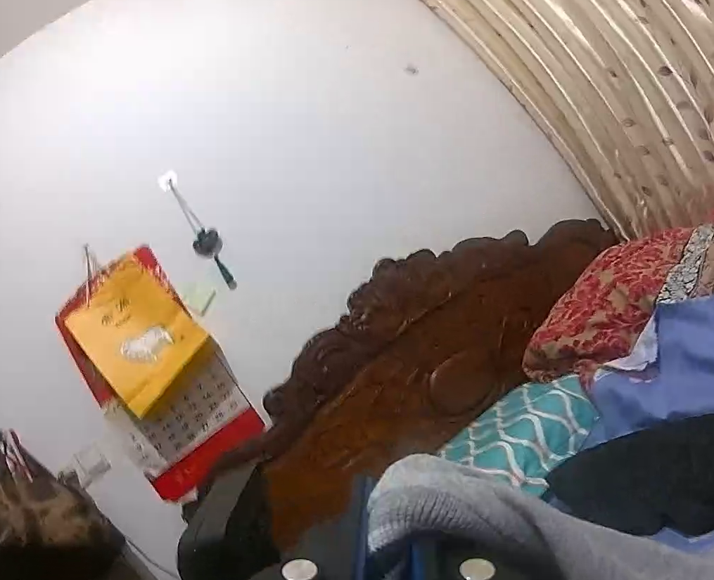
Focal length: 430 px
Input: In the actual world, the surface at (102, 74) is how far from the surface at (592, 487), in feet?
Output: 6.3
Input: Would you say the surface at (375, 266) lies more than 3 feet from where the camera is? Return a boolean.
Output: True
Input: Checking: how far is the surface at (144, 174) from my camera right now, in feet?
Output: 4.0
